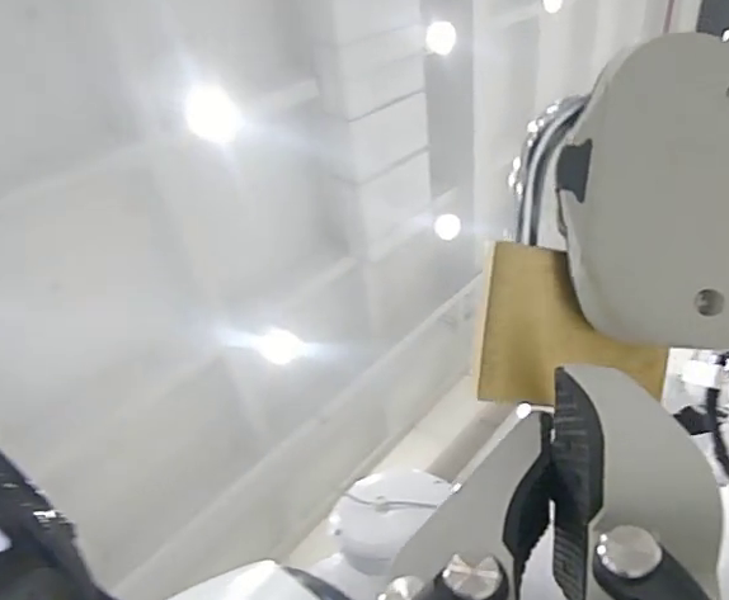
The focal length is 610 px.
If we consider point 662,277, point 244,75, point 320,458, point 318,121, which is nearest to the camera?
point 662,277

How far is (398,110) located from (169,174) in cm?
165.0

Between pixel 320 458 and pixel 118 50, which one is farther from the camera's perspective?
pixel 320 458

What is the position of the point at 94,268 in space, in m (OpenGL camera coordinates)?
(-1.286, 0.141, -3.421)

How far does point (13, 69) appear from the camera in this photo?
3011 mm

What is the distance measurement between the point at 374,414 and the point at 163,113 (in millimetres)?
2670

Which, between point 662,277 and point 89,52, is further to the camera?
point 89,52

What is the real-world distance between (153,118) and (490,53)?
8.743 ft

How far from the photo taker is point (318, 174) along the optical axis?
13.816 feet

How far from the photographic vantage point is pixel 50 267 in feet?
10.750

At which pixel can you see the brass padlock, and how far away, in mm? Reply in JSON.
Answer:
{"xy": [525, 332], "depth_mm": 131}

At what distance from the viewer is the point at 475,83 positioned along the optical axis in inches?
188.60

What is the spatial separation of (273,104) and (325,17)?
569 millimetres

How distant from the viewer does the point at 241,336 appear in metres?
4.035

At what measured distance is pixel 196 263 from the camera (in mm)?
3720

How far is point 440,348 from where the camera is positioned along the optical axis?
5.573m

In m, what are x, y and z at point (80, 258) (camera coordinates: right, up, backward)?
(-1.327, 0.186, -3.369)

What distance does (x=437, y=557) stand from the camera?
9.2cm
